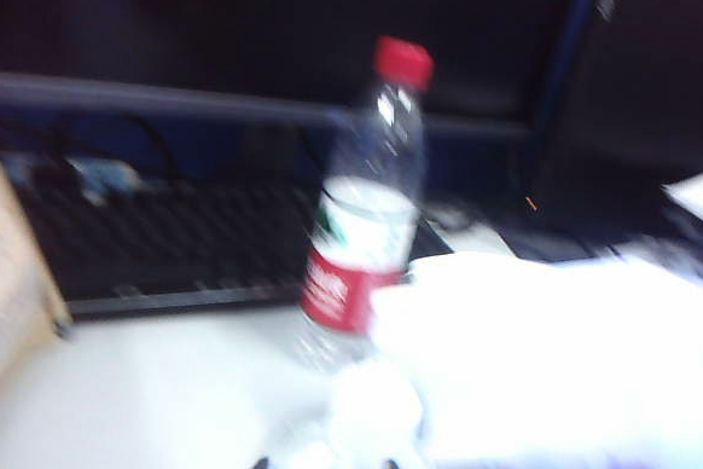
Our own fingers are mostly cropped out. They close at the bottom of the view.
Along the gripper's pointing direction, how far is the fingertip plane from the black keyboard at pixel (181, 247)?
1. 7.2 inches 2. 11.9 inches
2
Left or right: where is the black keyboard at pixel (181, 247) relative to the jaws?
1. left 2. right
1
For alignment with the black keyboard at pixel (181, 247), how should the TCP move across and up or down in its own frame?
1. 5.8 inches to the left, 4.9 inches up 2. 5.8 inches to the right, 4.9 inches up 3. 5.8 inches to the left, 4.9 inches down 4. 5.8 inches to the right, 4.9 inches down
3
